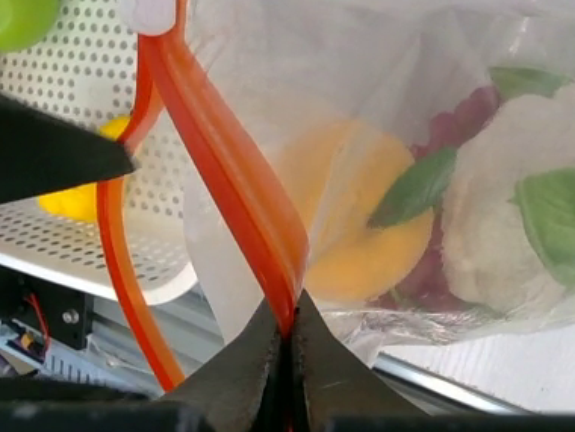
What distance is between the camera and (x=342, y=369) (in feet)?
0.328

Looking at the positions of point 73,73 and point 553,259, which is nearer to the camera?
point 553,259

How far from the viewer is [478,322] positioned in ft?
1.147

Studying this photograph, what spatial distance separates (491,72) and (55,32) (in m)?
0.323

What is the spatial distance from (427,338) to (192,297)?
7.42 inches

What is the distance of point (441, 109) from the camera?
0.357 metres

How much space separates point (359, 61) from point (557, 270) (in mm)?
170

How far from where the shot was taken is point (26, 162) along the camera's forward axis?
204 mm

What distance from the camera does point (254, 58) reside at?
35.4 cm

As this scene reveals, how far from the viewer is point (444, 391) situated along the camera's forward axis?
1.273 feet

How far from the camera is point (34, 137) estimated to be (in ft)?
0.650

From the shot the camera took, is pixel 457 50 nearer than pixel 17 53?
Yes

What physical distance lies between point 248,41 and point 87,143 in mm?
171

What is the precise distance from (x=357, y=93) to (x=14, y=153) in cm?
22.8

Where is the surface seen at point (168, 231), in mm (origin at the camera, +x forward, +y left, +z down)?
(424, 87, 9)

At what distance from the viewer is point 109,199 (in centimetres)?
22.5

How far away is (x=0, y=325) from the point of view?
0.549 meters

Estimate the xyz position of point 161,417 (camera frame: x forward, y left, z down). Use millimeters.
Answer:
(37, 8, 13)

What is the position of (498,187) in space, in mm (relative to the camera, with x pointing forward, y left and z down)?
(338, -119, -18)

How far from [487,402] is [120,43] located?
0.357 m

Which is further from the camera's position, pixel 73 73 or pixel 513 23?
pixel 73 73
